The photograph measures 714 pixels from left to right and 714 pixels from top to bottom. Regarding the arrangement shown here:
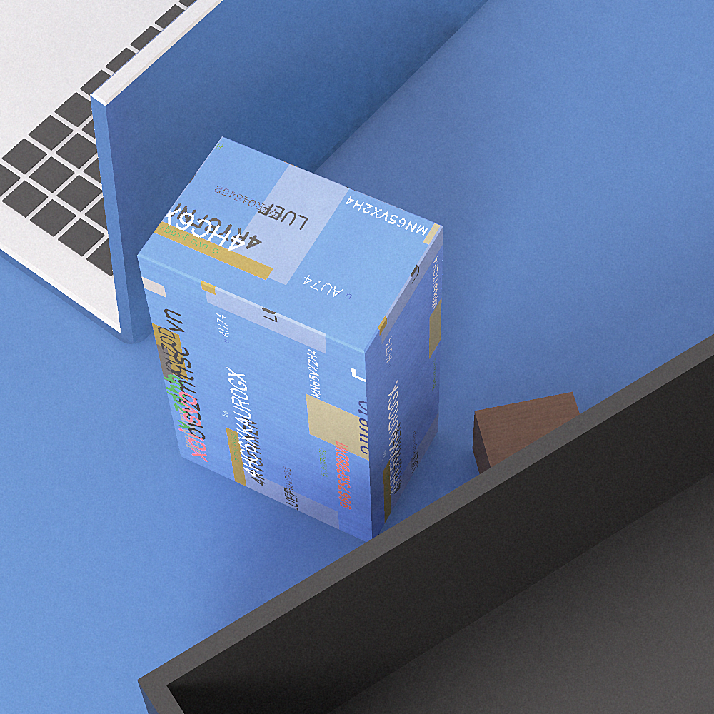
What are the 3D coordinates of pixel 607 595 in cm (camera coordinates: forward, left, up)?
(79.2, -10.8, -10.3)

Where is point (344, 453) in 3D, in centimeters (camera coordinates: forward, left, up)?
(75.1, 0.5, -4.0)

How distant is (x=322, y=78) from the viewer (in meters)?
0.856

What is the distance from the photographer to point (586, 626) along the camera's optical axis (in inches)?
30.90

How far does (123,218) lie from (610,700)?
0.287 meters

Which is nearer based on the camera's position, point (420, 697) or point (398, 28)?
point (420, 697)

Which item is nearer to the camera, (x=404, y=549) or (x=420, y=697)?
(x=404, y=549)

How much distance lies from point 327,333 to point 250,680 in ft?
0.442

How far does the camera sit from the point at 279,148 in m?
0.864

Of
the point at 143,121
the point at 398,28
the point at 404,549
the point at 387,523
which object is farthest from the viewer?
the point at 398,28

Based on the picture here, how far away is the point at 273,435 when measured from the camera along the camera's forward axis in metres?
0.771

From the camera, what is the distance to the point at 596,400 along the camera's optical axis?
2.782 ft

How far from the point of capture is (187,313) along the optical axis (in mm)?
721

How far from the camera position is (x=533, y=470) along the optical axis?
0.699 m

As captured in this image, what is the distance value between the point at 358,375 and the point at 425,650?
150 millimetres

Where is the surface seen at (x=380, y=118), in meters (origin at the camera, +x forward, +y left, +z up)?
(0.940, -0.012, 0.122)

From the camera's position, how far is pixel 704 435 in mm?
781

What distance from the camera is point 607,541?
806 mm

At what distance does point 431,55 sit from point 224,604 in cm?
32.5

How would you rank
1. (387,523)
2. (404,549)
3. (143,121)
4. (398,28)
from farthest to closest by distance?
1. (398,28)
2. (387,523)
3. (143,121)
4. (404,549)

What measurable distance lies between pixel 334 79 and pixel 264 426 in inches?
7.53

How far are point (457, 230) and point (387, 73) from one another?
8.9 cm
